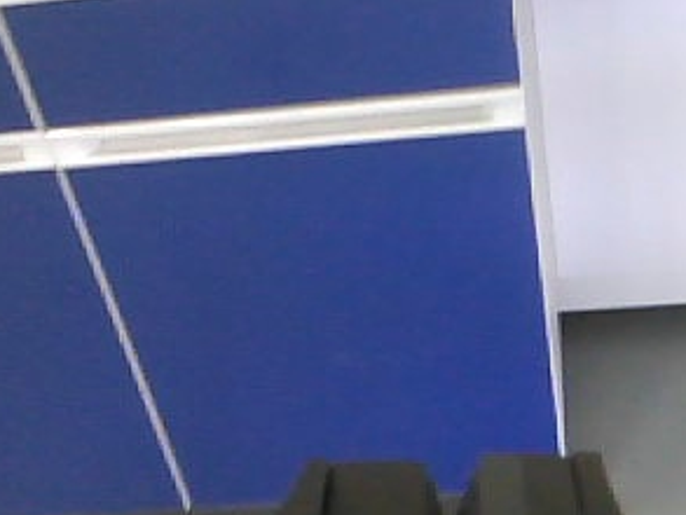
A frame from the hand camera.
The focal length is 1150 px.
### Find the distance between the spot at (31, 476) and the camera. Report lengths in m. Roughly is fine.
1.24

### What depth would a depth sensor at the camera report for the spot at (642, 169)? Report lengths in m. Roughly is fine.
1.31

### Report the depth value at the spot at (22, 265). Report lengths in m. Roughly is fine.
1.07

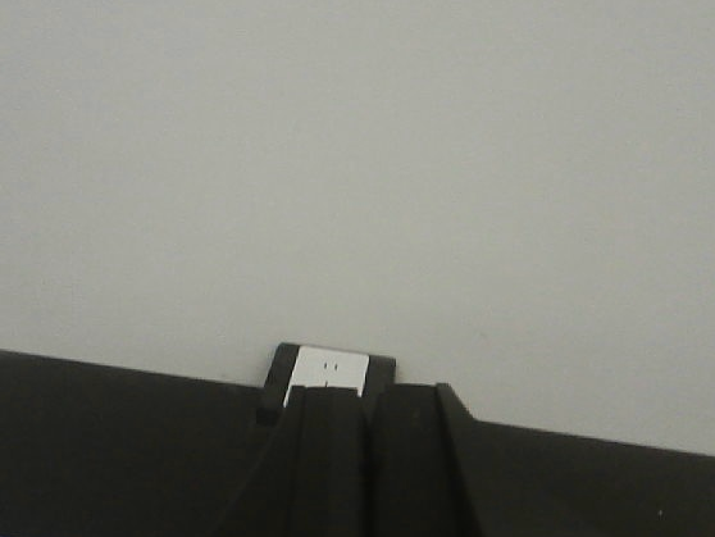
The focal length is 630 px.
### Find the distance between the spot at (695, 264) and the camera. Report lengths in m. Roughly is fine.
0.71

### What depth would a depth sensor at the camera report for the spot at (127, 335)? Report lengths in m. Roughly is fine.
0.84

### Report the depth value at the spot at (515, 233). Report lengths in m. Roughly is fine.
0.73

